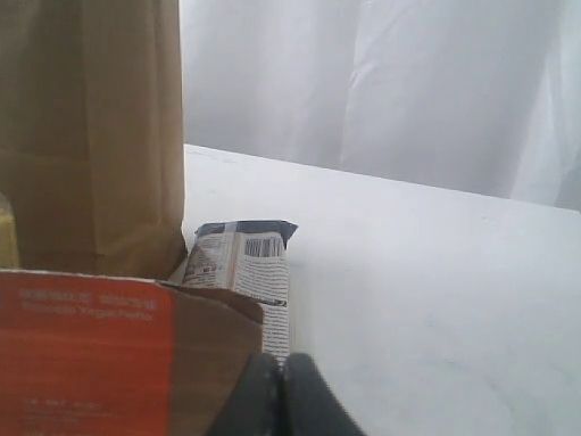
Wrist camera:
Relative to my fingers, the bag at pixel column 48, row 96 is on my left.
The photo places the bag at pixel column 48, row 96 at a depth of 31.0 centimeters.
